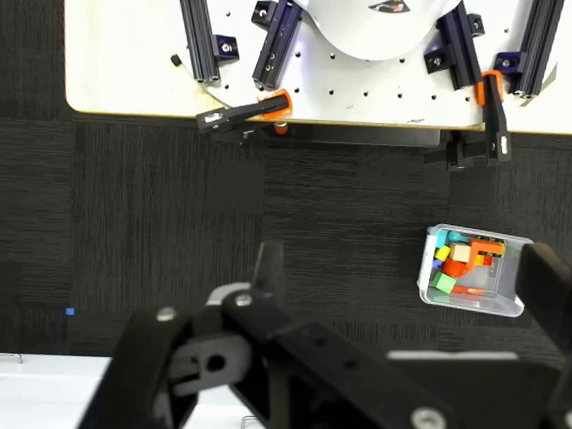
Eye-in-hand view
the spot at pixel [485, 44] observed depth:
499 millimetres.
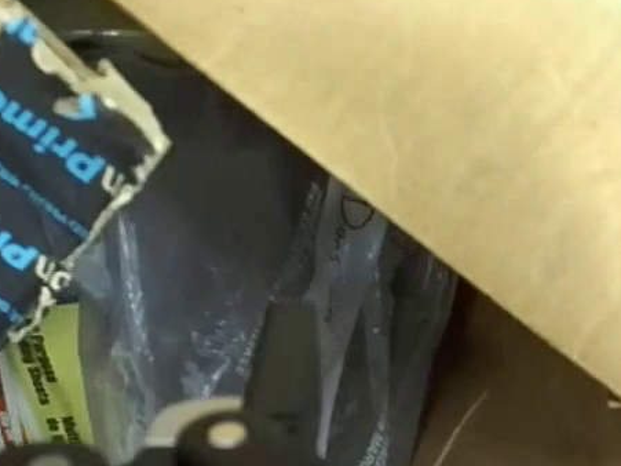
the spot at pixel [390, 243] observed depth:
381 millimetres.
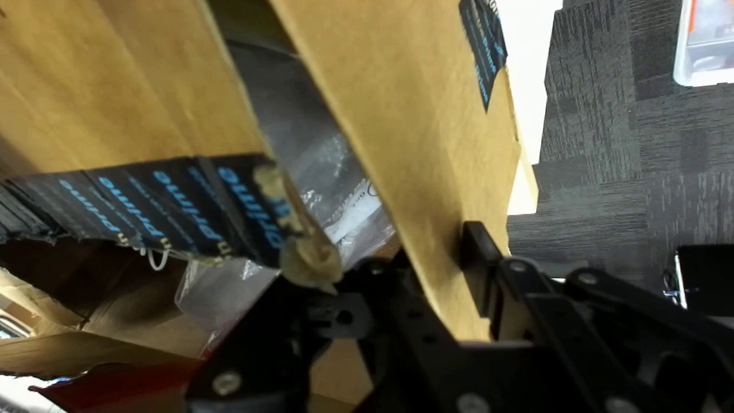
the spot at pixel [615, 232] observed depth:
1603 millimetres.
